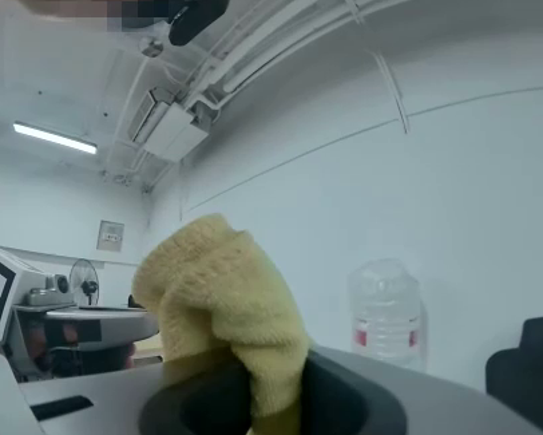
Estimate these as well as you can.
Need to know the nearer one: point (237,339) or point (333,189).
[a] point (237,339) [b] point (333,189)
Answer: [a] point (237,339)
Point (138,165) and point (333,189): distance?
[a] 506.7 cm [b] 335.9 cm [c] 222.7 cm [d] 147.7 cm
Answer: [b] 335.9 cm
Does point (131,202) sit beyond the 600 cm mark from the camera?
[a] Yes [b] No
Answer: [b] No
